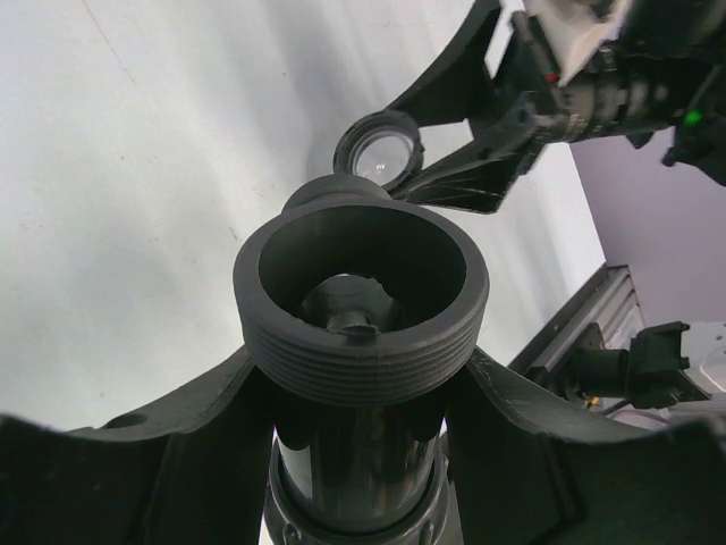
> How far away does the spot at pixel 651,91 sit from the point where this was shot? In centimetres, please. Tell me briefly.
Approximately 28.1 centimetres.
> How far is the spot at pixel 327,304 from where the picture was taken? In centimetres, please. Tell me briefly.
12.0 centimetres, roughly.
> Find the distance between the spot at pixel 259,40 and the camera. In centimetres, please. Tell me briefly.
Approximately 34.7 centimetres.
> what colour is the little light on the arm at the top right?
it's green.
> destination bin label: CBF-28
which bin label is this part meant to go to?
it should go to bin CBF-28.
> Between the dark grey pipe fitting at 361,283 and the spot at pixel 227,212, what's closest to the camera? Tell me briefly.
Going with the dark grey pipe fitting at 361,283.
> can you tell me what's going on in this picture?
a gripper at the bottom of the view is holding a hollow, dark grey tube-shaped part with a ridged rim. another black gripper reaches in from the top right, with its fingers close to a smaller round opening. there's a pale surface behind them and some equipment off to the right.
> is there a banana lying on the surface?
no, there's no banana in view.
